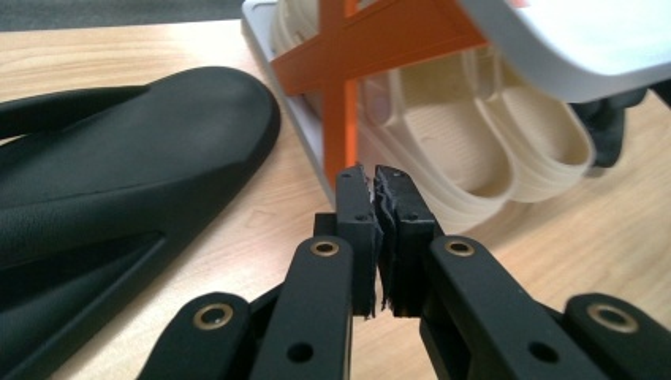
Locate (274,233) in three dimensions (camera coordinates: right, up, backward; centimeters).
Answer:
(-4.1, -2.9, -22.9)

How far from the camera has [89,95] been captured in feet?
0.65

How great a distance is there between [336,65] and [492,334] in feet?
0.57

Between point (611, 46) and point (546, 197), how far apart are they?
0.605 feet

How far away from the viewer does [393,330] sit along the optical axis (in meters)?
0.22

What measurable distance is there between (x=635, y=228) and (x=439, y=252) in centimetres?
39.2

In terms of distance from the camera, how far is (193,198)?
0.633 feet

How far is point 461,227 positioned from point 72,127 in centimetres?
24.8

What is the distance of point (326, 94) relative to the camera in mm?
214

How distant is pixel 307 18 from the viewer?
24.4cm

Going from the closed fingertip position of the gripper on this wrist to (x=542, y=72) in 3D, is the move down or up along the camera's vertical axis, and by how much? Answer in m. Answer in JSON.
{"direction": "up", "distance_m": 0.038}

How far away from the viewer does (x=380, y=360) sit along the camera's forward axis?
0.21m

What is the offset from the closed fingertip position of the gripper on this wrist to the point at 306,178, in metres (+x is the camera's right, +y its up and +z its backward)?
(-0.032, 0.011, -0.145)

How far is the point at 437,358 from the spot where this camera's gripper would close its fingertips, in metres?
0.05

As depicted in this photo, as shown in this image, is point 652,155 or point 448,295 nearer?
point 448,295

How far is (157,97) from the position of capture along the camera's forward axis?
0.725ft

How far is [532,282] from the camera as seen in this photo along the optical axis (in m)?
0.27

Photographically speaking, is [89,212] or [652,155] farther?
[652,155]

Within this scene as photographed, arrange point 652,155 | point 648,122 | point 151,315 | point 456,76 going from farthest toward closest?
point 648,122, point 652,155, point 456,76, point 151,315

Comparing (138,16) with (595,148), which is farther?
(138,16)

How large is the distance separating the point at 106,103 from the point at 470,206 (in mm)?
231

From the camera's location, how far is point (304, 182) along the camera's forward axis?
255 mm

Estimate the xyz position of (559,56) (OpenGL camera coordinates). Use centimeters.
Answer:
(6.5, 3.9, -9.9)

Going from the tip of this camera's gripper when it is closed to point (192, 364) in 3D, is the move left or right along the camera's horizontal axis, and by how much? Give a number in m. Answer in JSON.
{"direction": "left", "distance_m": 0.030}

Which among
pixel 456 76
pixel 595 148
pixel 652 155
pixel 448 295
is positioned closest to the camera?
pixel 448 295

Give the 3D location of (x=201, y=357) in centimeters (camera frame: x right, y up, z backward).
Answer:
(-2.0, -2.4, -5.0)
